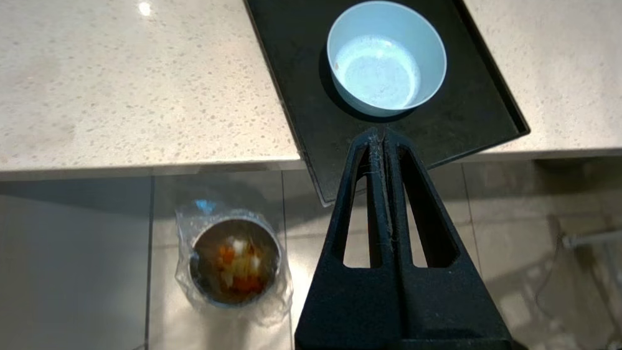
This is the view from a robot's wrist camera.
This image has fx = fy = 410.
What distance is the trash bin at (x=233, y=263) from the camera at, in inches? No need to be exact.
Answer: It's 37in away.
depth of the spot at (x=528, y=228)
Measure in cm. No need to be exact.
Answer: Somewhere near 128cm.
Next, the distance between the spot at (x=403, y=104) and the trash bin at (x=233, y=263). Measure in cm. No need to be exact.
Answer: ~65cm
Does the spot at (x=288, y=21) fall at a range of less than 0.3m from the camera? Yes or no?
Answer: No
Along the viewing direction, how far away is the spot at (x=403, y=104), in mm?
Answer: The camera is 420mm from the spot at (x=403, y=104).
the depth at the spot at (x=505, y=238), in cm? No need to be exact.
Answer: Maybe 126cm.
